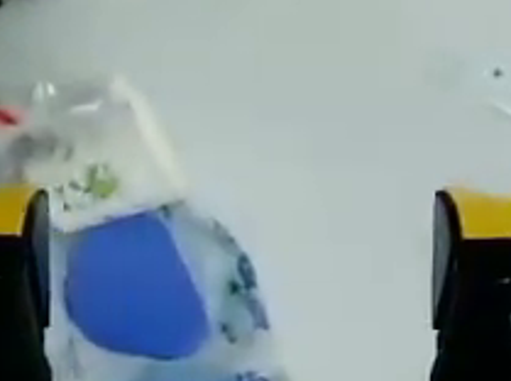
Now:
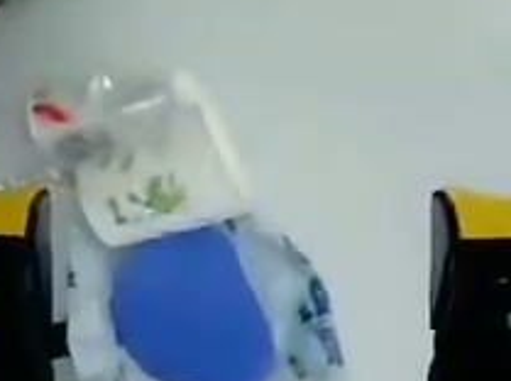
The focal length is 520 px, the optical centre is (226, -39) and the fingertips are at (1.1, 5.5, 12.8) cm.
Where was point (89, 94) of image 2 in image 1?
[35, 99]
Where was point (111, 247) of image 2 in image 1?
[65, 234]
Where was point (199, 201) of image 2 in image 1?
[133, 187]
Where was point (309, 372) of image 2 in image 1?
[239, 337]
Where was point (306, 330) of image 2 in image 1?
[236, 301]
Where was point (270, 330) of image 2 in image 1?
[203, 303]
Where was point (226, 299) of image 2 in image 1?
[162, 276]
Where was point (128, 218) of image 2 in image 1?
[72, 205]
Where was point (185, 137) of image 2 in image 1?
[119, 131]
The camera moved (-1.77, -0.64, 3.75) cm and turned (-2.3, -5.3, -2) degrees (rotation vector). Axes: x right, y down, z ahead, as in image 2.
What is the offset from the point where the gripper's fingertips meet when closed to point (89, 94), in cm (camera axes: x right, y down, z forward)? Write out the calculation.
In image 1: (35, 99)
Lens distortion: too large to triangulate
Depth by eye ≈ 32.5 cm
Right of the camera ≈ -9.1 cm
Down from the camera ≈ 8.7 cm
From the fingertips = (right, down, depth) − fingertips = (-9.1, 8.7, 32.5) − (1.1, 5.5, 12.8) = (-10.2, 3.2, 19.7) cm
Is that point where the fingertips would close? no
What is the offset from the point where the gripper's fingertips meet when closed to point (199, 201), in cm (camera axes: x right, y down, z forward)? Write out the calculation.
In image 1: (133, 187)
Lens distortion: large, but it mostly cancels out here
Without the rotation = (133, 187) rotated by (2.3, 5.3, 2) degrees = (176, 157)
Parallax in y = 157 − 201 = -44 px
Pixels from centre = 157 − (-39) = 196 px
Depth = (focal length × move down − pixels from centre × move ahead) / parallax = (520 × (-0.64) − 196 × 3.75) / (-44) = (-332.8 − 735) / (-44) = -1067.8 / (-44) = 24.3 cm
Right of the camera ≈ -1.4 cm
Down from the camera ≈ 12.2 cm
From the fingertips = (right, down, depth) − fingertips = (-1.4, 12.2, 24.3) − (1.1, 5.5, 12.8) = (-2.5, 6.7, 11.5) cm
Is that point where the fingertips would close? no
